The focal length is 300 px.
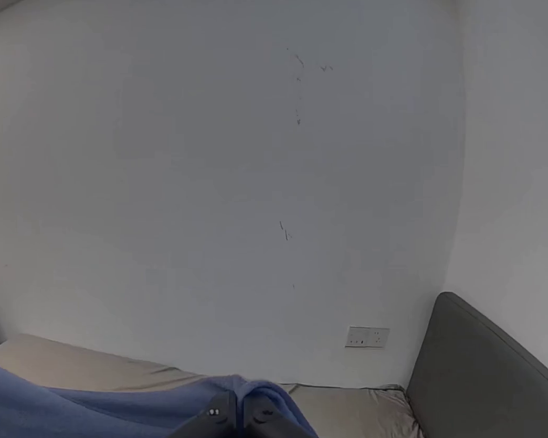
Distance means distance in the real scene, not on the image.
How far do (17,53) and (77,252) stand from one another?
3.648ft

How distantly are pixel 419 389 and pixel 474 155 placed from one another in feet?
3.06

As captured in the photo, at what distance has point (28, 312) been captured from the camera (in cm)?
112.2

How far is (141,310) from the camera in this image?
1108 millimetres

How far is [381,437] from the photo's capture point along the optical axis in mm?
837

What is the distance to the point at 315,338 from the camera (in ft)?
3.66

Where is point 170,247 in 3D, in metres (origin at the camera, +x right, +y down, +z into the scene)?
(-0.390, 0.102, 1.081)

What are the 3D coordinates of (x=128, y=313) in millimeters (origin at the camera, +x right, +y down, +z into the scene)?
(-613, 390, 1112)

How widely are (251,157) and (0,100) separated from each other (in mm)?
1327

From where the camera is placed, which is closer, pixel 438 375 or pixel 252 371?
pixel 438 375

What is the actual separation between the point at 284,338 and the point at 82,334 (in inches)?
37.26

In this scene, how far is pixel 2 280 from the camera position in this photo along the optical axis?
43.53 inches

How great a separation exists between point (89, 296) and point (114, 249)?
0.27 m

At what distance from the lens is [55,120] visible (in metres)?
1.02

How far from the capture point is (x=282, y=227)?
1.07 m

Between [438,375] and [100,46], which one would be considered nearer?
[438,375]

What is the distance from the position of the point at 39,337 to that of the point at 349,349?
1.54 metres

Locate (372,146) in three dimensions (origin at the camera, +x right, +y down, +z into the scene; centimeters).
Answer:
(35.9, -27.0, 104.1)

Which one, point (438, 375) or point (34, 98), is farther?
point (34, 98)

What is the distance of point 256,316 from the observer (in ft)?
3.63

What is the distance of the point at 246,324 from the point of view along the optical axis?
1.11 m
